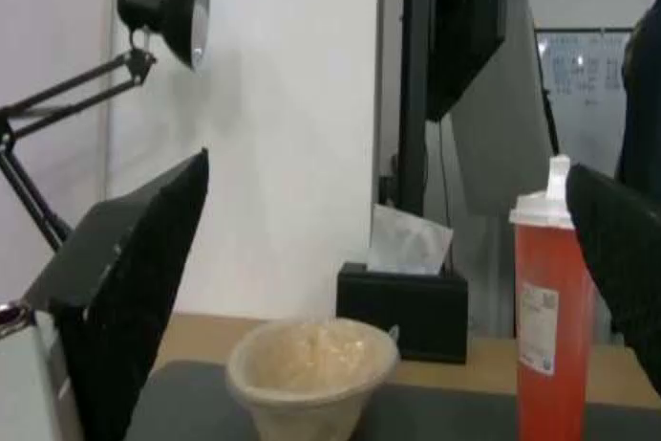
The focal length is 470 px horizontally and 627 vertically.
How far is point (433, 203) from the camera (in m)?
2.898
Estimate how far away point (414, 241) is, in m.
0.728
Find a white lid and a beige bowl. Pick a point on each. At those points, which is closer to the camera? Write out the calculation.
White lid: pixel (543, 209), depth ≈ 42.2 cm
Beige bowl: pixel (304, 376), depth ≈ 49.6 cm
Depths: 42.2 < 49.6
Answer: white lid
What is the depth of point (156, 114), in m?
0.931
